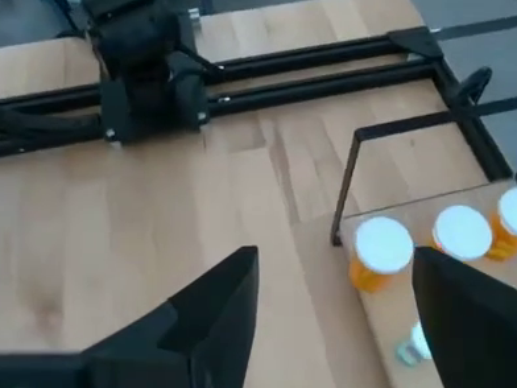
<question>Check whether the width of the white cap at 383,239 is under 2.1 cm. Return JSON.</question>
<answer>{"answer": false}</answer>
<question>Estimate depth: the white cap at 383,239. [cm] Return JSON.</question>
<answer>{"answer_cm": 33.8}</answer>
